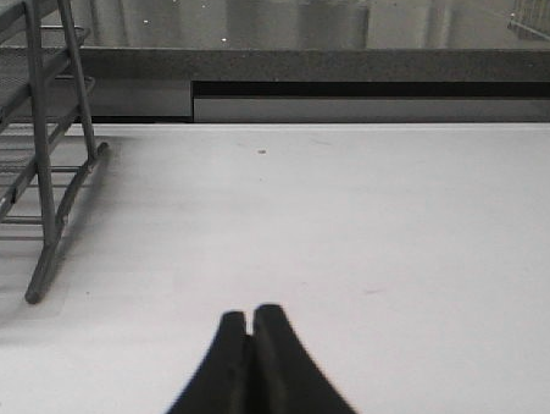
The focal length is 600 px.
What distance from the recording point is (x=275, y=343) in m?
0.096

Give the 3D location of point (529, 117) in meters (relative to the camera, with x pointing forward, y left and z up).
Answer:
(0.777, -0.321, 0.113)

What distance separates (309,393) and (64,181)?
1.738 ft

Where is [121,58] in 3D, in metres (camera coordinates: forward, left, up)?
(0.694, 0.180, 0.174)

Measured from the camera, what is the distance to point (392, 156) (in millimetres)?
670

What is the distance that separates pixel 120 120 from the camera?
0.734 meters

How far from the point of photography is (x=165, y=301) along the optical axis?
432 mm

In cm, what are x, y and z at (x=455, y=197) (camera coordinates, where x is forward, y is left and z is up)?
(58.9, -17.3, 1.0)

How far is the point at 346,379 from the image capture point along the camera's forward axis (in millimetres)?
371

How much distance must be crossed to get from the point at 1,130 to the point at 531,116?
63.7 centimetres

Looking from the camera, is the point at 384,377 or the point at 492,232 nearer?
the point at 384,377

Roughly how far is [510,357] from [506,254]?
126mm

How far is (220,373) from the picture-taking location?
8.8 centimetres

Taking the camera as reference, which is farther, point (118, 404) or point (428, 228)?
point (428, 228)

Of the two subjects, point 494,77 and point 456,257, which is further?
point 494,77

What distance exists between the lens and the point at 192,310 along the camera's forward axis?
42.3 cm

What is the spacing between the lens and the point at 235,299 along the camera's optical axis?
17.17 inches

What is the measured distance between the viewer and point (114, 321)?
0.409 meters

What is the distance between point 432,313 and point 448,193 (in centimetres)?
19.8

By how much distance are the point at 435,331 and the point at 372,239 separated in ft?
0.392

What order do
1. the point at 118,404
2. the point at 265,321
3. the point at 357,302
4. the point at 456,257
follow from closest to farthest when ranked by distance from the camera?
the point at 265,321 < the point at 118,404 < the point at 357,302 < the point at 456,257

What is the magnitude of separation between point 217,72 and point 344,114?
0.552 ft

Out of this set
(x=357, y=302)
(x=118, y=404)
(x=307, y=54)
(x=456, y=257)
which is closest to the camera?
(x=118, y=404)
